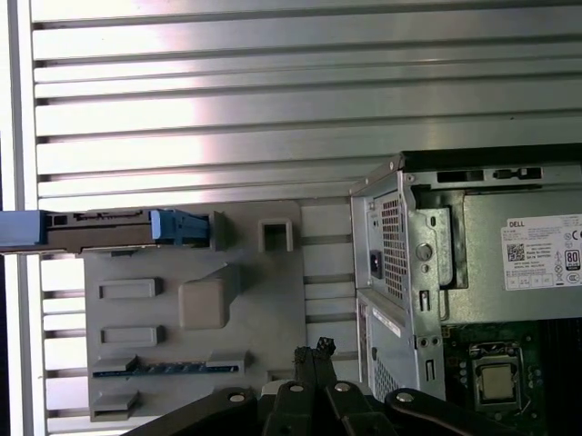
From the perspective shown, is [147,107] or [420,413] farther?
[147,107]

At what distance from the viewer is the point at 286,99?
0.371 metres

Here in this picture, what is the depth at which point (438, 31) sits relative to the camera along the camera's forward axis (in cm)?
37.4

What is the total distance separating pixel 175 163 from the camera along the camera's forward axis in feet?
1.207

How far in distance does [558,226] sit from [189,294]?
0.226 m

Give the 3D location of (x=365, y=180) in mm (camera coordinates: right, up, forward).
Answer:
(59, 33, 287)

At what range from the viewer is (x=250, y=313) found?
14.11 inches

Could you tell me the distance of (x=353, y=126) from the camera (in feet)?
1.218

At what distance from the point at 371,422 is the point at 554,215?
0.628 feet

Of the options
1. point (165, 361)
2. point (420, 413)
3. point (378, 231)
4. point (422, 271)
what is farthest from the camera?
point (165, 361)

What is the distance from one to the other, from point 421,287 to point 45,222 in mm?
220

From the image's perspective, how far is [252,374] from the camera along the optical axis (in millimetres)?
356

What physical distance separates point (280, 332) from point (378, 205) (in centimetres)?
15.9

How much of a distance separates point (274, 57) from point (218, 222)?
0.181 m

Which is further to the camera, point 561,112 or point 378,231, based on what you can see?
point 561,112

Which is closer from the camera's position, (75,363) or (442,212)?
(442,212)

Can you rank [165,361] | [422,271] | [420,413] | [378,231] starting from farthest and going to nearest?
[165,361] > [378,231] > [422,271] > [420,413]

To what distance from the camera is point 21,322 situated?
0.361 meters

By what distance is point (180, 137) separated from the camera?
1.209 ft

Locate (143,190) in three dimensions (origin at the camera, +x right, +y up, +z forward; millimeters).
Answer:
(-151, 32, 367)

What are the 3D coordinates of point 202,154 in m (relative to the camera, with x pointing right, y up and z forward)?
(-0.091, 0.069, 0.368)

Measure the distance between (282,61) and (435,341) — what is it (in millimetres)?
305

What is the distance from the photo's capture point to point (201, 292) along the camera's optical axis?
0.221 meters
